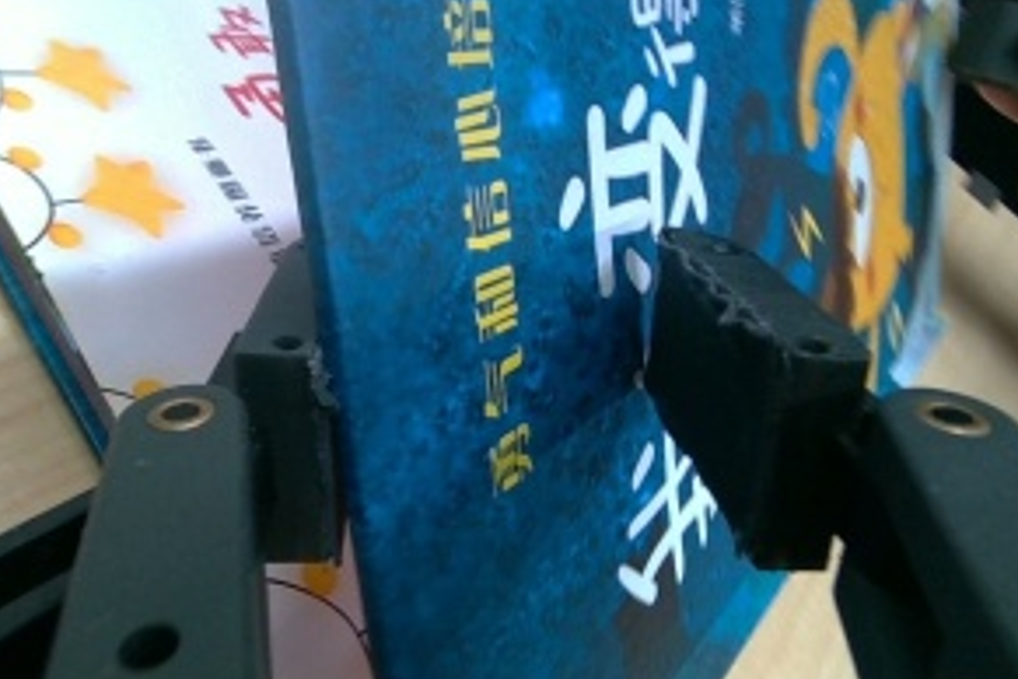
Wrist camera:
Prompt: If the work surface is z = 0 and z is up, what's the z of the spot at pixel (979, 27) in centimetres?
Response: around 8.9 cm

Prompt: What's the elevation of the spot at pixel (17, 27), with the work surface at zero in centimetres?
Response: around 0.0 cm

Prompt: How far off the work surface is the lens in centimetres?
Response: around 11.6 cm

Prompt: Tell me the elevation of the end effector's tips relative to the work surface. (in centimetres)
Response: around 4.5 cm

